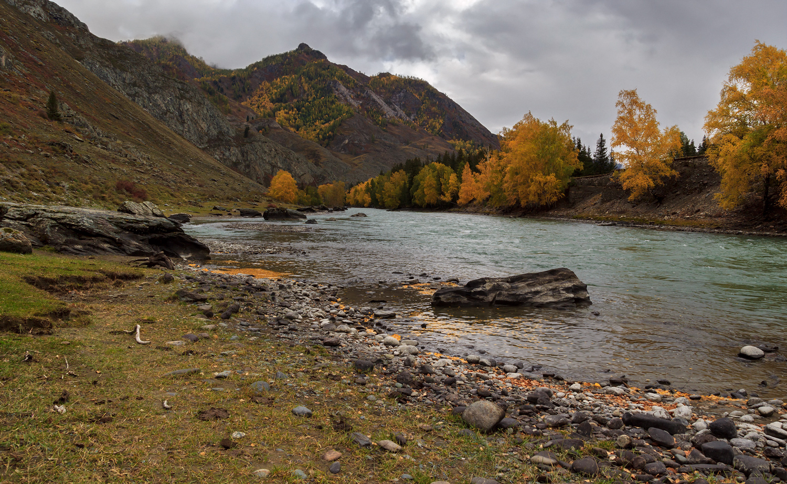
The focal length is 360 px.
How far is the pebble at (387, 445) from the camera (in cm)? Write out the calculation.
Edges: (378, 441), (401, 450)
True size: about 35.1 cm
Apparent size = sqrt((401 - 378)^2 + (450 - 441)^2) = 25 px
Distance from the camera = focal length * true size / apparent size = 360 * 35.1 / 25 = 505.4 cm
